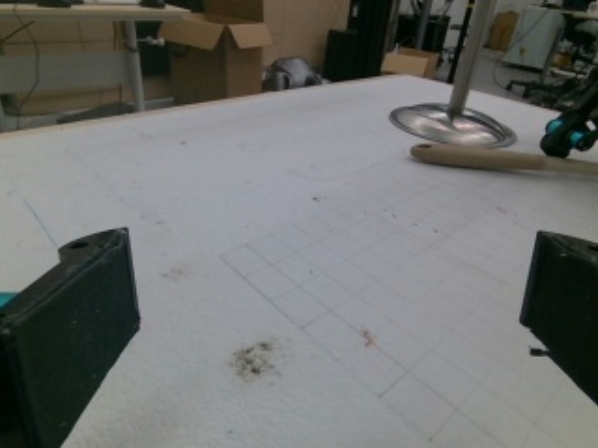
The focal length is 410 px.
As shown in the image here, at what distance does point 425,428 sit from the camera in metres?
0.155

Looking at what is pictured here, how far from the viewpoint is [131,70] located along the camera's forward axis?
1829 millimetres

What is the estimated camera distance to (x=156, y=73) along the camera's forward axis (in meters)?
2.445

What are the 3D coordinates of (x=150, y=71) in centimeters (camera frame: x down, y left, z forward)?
(-92.6, 90.3, 241.9)

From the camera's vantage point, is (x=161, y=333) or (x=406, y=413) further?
(x=161, y=333)

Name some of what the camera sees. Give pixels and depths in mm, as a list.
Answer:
- spoon (527,161): 395 mm

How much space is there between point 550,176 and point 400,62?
238.5cm

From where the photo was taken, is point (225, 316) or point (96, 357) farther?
point (225, 316)

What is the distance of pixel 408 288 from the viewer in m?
0.231

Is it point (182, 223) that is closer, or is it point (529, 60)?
point (182, 223)

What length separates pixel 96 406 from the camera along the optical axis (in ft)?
0.486

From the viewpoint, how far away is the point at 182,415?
0.149 meters

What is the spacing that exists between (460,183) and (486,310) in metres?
0.175

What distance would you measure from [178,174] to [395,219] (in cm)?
17.9

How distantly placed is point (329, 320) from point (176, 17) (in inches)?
65.75

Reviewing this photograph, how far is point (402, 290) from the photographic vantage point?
0.228 meters

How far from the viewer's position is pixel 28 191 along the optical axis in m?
0.286

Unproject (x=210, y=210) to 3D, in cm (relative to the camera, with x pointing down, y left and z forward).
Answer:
(-1.0, 6.3, 28.8)
